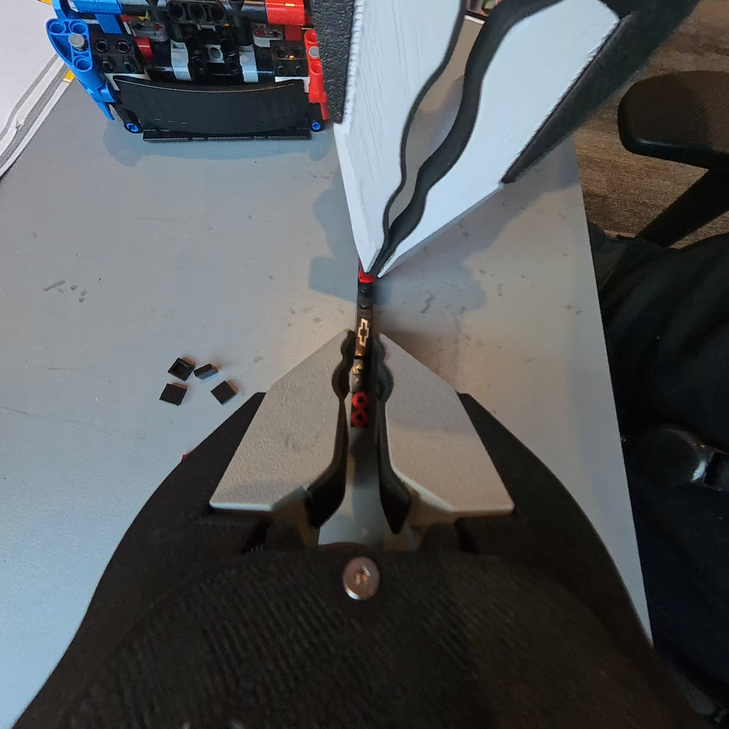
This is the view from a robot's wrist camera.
The camera sees the surface at (x=358, y=46) at a depth of 0.079 meters.
The distance of the surface at (x=22, y=545) from the surface at (x=319, y=27) is about 0.198 meters.
The photo places the surface at (x=62, y=513) at a depth of 0.121 meters.
The surface at (x=358, y=46) and the surface at (x=158, y=320) are 0.130 meters apart.
Seen from the camera, of the surface at (x=158, y=320) and the surface at (x=345, y=68) the further one is the surface at (x=158, y=320).
In the comparison between the surface at (x=22, y=545) and the surface at (x=319, y=27), the closer to the camera is the surface at (x=319, y=27).
The depth of the surface at (x=141, y=475) is 0.128 meters.
